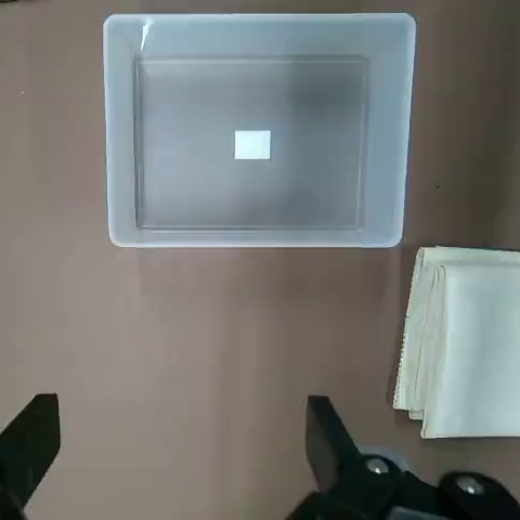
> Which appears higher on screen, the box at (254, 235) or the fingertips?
the box at (254, 235)
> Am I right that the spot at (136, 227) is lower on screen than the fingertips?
no
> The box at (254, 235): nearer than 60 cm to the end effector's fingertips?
yes
